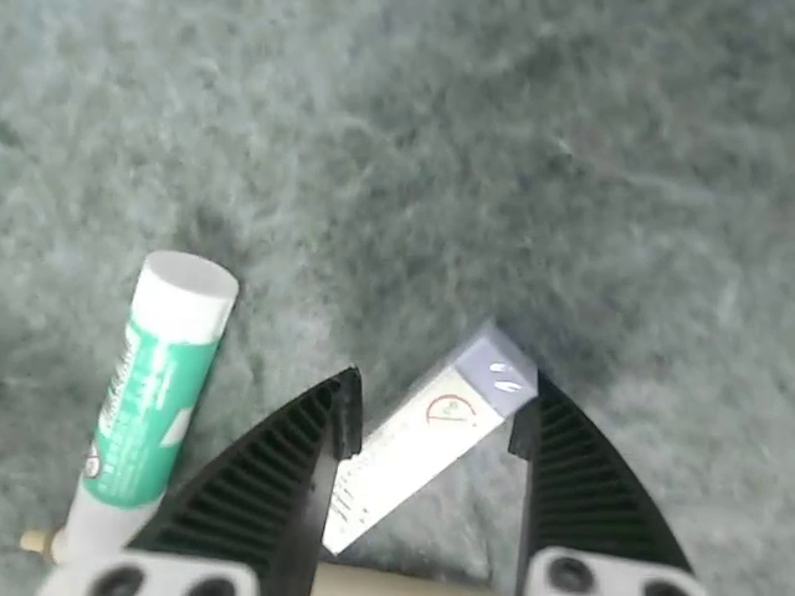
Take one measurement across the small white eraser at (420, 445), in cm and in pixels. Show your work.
True span ≈ 1.7 cm
Edges: (393, 412), (441, 470)
Span in pixels = √((441 - 393)² + (470 - 412)²) = 75 px
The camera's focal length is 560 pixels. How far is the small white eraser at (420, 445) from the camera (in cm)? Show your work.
Distance from the camera = focal length · true span / span in pixels = 560 · 1.7 / 75 = 12.7 cm
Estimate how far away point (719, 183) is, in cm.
10.7
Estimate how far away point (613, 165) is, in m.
0.110
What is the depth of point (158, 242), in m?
0.136
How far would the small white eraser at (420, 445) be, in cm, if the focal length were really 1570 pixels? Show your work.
Distance from the camera = focal length · true span / span in pixels = 1570 · 1.7 / 75 = 35.6 cm
